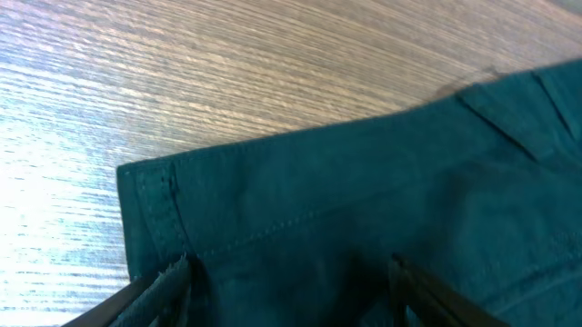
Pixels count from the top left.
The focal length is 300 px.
Prompt: What's the distance between the spot at pixel column 163, row 99 and the spot at pixel column 478, row 312, in inches? A rough figure will do.
Response: Roughly 5 inches.

Prompt: Tell me the distance from the viewpoint to the spot at pixel column 92, row 18. In inches, please. A rough figure will do.
Response: Approximately 5 inches.

Prompt: Which object lies further away from the lens, the spot at pixel column 451, row 100 or the spot at pixel column 163, row 99?
Response: The spot at pixel column 451, row 100 is the more distant one.

Prompt: Calculate the distance from the spot at pixel column 451, row 100 to the spot at pixel column 92, row 18. In inches, please. A rough figure will do.
Response: Roughly 7 inches.

